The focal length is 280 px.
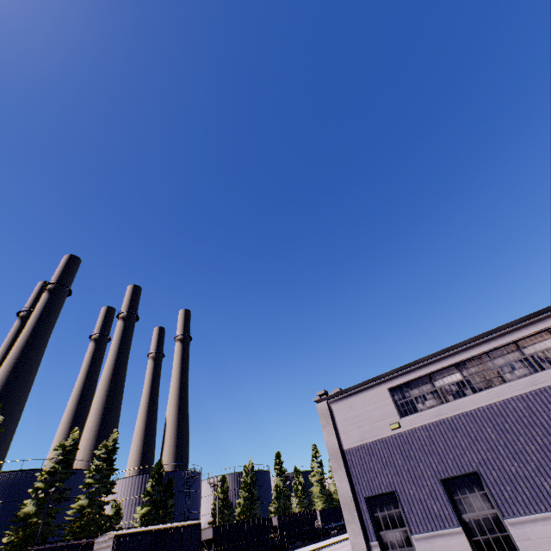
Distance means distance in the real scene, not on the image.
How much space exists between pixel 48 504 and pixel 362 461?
1418 inches

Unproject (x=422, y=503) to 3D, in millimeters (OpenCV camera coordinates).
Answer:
(6152, 9544, 11547)

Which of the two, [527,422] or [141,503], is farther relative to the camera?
[141,503]

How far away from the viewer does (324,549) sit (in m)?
36.3

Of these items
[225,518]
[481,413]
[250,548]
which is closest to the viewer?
[481,413]

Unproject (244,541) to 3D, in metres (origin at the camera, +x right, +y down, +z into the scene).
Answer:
(-4.08, 35.46, 36.78)

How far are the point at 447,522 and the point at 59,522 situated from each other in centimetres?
4602

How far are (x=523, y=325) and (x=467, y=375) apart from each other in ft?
10.8

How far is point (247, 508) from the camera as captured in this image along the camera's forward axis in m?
53.3

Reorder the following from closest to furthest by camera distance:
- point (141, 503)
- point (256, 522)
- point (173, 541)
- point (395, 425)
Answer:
1. point (395, 425)
2. point (173, 541)
3. point (256, 522)
4. point (141, 503)

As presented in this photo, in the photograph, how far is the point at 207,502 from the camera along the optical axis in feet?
198

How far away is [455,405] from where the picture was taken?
1238 centimetres

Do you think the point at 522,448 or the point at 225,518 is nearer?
the point at 522,448

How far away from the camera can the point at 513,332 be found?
40.6ft

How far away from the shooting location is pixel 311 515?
49.3 meters

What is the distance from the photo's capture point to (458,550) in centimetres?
1034

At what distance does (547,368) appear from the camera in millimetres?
11273

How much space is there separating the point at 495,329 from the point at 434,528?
8670 millimetres

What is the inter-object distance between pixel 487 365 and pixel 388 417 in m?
5.15

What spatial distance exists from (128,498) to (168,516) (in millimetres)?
9116

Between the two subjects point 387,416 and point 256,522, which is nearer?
point 387,416

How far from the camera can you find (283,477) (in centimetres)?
7475

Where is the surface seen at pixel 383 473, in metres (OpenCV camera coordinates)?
(5.02, 9.23, 12.81)
